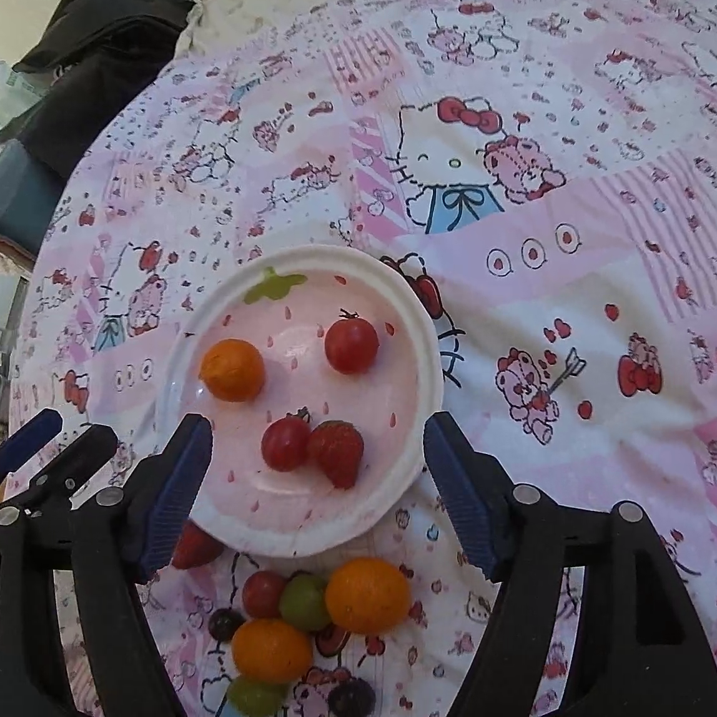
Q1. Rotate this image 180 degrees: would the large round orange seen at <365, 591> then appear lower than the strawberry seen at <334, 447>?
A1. no

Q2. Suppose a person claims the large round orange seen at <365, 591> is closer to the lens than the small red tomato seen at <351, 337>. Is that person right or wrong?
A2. right

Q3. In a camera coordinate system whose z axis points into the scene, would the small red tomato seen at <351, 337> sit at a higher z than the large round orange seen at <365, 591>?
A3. yes

